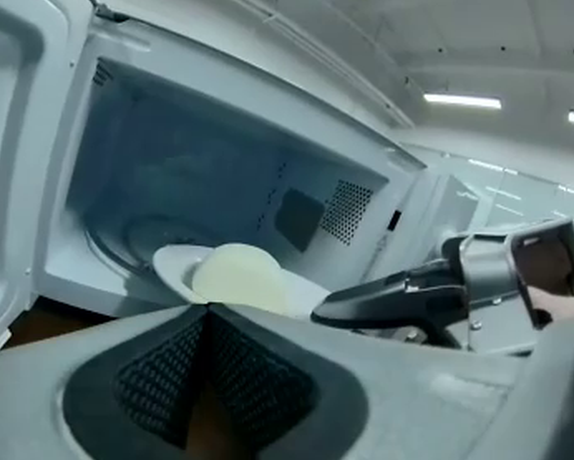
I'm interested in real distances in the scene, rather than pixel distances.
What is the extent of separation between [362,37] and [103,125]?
174.76 inches

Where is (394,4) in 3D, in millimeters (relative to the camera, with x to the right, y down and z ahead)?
(1778, -3061, 2772)

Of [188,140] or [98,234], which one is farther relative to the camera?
[188,140]

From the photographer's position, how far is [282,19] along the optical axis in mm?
2727

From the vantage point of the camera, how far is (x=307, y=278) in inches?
13.21

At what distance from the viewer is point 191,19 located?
8.083 ft

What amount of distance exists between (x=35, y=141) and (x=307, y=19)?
4134mm

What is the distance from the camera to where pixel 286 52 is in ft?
10.815

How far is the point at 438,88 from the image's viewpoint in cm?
417.6

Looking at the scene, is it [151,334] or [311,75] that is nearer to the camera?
[151,334]

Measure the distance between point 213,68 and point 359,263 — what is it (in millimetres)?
242

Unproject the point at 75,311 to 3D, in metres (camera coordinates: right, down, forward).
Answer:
(-0.190, 0.087, 0.182)

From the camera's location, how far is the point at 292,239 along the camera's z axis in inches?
15.17

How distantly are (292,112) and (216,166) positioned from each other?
0.923 ft

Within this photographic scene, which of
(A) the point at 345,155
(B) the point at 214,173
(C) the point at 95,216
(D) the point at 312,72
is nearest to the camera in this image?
(A) the point at 345,155

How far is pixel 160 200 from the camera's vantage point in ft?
1.327

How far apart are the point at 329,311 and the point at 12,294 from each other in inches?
9.11

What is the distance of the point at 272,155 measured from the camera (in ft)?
1.530

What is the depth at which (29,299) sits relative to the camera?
0.444 feet

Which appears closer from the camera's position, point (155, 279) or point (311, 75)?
point (155, 279)

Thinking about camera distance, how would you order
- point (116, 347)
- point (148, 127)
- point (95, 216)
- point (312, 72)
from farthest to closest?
point (312, 72)
point (148, 127)
point (95, 216)
point (116, 347)

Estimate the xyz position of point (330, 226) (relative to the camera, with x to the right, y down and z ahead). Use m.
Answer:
(0.055, -0.004, 0.326)

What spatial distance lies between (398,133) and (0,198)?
5873mm
